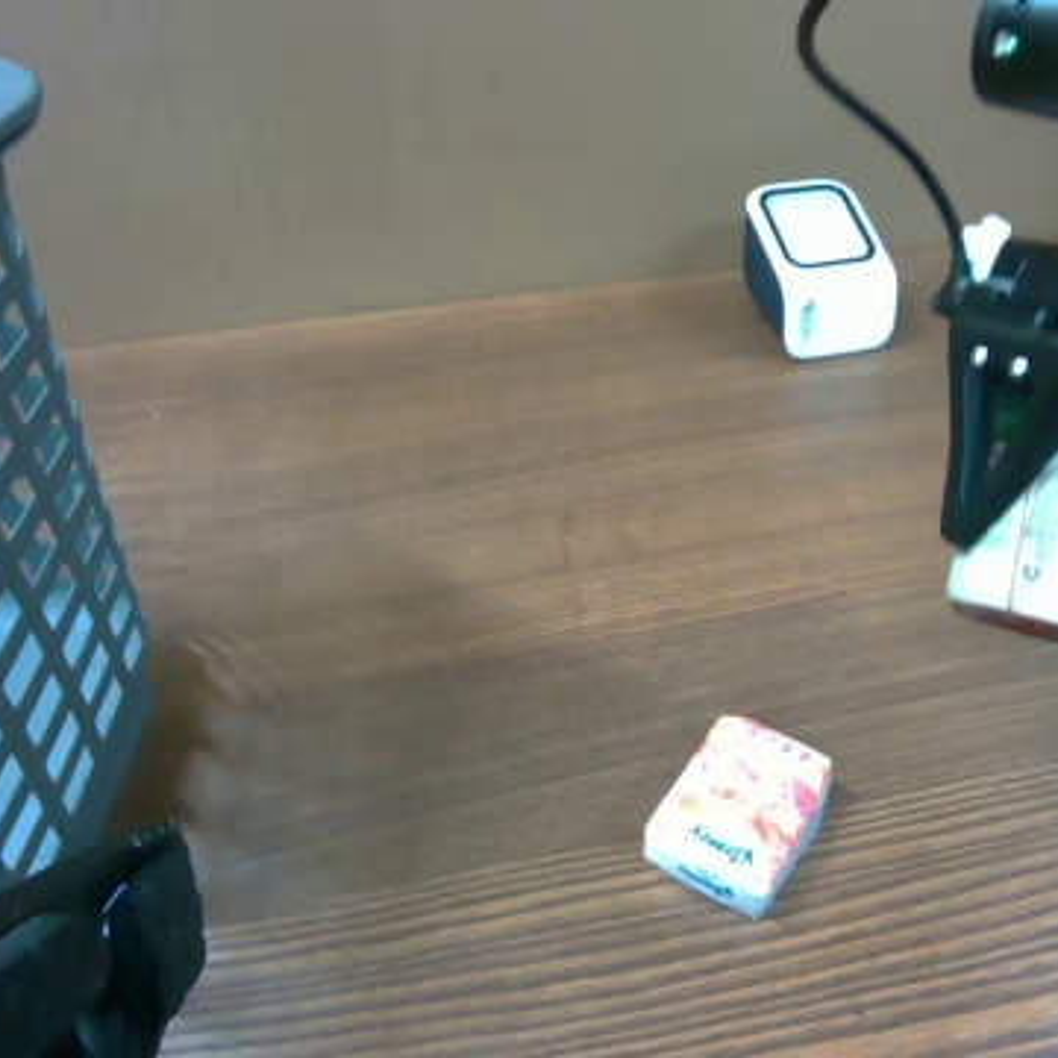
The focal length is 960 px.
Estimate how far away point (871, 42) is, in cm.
72.4
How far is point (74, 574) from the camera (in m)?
0.37
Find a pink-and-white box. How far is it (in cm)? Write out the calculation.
Location: (733, 824)
Edges: (694, 887), (789, 738)
Apparent span = sqrt((789 - 694)^2 + (887 - 738)^2) = 177 px
Actual span ≈ 7.7 cm
Distance from the camera = focal length * actual span / apparent span = 960 * 7.7 / 177 = 41.8 cm
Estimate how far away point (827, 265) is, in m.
0.68
